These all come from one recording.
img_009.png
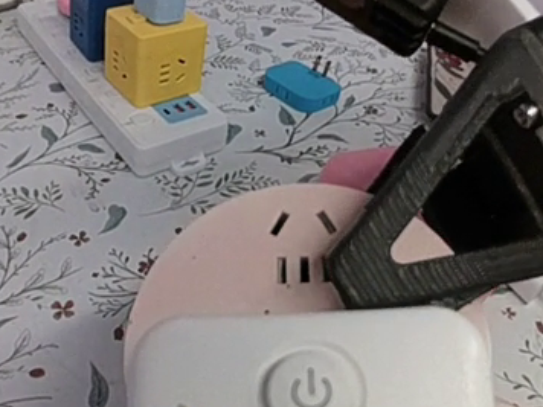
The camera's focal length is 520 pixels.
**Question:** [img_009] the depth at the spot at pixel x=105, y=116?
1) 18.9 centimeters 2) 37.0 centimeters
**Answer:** 2

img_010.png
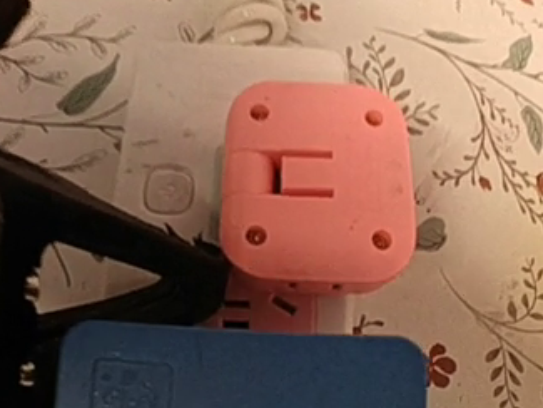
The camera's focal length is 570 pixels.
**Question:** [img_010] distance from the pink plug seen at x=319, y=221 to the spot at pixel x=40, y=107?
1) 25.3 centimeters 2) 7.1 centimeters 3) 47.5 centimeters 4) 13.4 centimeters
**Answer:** 4

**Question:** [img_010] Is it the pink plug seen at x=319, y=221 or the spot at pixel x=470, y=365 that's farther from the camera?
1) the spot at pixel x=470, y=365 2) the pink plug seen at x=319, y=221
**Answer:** 1

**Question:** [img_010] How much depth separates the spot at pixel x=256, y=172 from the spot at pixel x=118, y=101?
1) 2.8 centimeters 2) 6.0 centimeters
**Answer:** 2

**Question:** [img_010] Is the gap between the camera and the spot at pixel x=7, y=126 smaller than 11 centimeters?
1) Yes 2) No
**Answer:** 2

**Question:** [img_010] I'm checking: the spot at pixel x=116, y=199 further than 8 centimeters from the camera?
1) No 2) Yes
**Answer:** 2

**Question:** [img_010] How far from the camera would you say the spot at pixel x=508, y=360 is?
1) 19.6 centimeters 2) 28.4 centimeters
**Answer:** 1

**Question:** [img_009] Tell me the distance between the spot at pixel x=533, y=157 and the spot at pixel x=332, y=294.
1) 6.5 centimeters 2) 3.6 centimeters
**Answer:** 1

